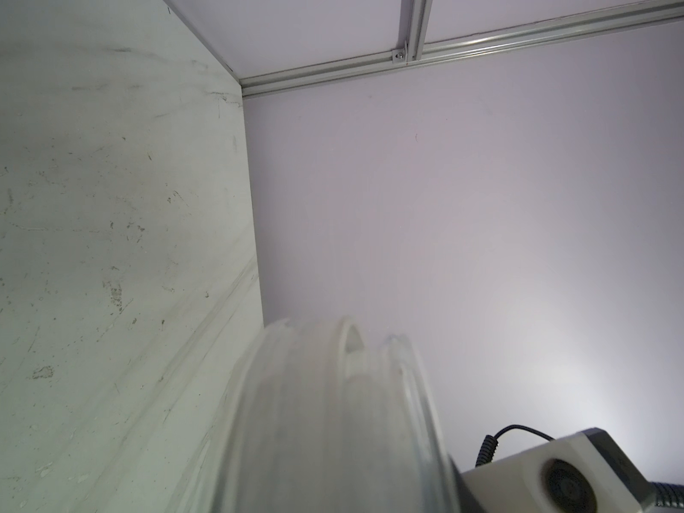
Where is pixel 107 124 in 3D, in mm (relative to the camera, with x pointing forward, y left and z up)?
(317, 252, 134)

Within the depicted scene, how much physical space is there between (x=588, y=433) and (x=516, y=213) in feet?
1.89

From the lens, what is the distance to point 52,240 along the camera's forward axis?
0.26 m

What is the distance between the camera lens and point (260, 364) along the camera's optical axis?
9.8 centimetres

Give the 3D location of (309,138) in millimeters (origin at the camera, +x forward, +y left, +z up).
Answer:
(689, 78, 264)

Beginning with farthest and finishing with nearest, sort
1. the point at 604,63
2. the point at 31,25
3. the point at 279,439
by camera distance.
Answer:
the point at 604,63
the point at 31,25
the point at 279,439

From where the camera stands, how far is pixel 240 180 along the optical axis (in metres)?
0.61

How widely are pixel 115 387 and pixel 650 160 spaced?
3.167ft

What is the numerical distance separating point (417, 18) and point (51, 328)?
0.64 metres

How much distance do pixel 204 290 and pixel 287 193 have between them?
1.069 ft

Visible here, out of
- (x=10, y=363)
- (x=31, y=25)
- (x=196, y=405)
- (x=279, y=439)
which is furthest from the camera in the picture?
(x=196, y=405)

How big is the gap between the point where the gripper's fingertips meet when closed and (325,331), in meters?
0.03

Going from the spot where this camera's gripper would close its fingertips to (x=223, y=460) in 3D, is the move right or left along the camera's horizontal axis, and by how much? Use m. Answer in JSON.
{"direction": "left", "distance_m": 0.034}

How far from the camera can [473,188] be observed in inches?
25.14

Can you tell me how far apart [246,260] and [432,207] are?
423 mm

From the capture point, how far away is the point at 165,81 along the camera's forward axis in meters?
0.41

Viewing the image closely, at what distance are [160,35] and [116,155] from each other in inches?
7.97

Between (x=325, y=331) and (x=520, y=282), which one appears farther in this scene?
(x=520, y=282)

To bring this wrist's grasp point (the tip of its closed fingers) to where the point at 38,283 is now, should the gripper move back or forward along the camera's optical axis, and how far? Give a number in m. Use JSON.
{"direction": "forward", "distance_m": 0.147}

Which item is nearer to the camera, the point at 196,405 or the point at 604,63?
the point at 196,405

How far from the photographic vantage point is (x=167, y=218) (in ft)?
1.29

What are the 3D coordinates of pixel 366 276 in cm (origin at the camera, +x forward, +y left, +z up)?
(68.8, -5.9, -4.4)

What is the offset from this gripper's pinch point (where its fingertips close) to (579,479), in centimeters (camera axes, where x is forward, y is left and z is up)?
(4.0, -11.0, -5.0)

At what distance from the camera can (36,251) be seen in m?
0.24

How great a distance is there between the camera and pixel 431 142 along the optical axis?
647 millimetres

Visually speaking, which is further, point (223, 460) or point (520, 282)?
point (520, 282)

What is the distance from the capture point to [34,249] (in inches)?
9.54
